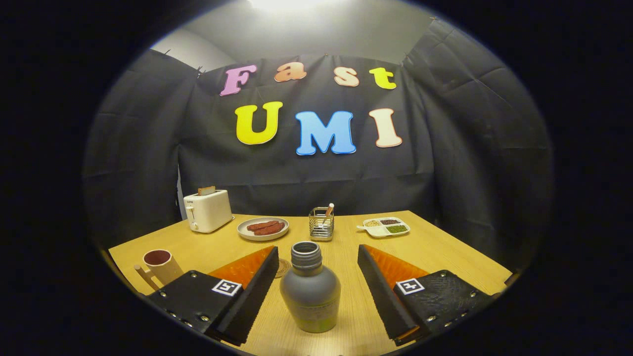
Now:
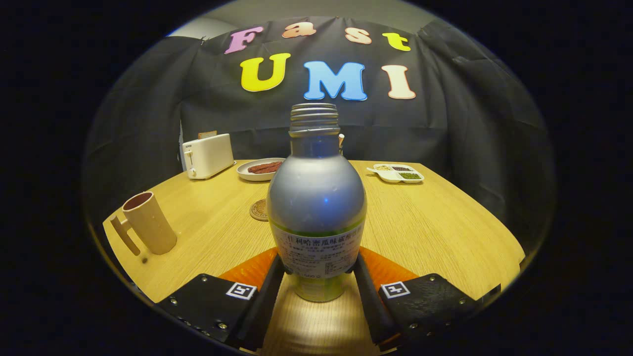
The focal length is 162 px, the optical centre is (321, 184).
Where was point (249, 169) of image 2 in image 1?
[248, 227]
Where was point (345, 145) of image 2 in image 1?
[336, 202]
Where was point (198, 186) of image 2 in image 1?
[201, 239]
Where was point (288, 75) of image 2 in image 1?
[280, 128]
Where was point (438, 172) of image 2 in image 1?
[429, 213]
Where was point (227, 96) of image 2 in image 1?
[224, 146]
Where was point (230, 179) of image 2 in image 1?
[231, 235]
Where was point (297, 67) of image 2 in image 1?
[290, 119]
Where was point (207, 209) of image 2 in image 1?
[214, 266]
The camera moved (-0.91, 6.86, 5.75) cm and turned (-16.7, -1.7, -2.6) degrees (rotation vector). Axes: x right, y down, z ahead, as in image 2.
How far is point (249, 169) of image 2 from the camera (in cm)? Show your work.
In image 1: (248, 227)
Lens distortion: too large to triangulate
Depth by eye ≈ 54.5 cm
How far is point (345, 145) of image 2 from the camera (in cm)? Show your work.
In image 1: (336, 202)
Lens distortion: too large to triangulate
Depth by eye ≈ 79.8 cm
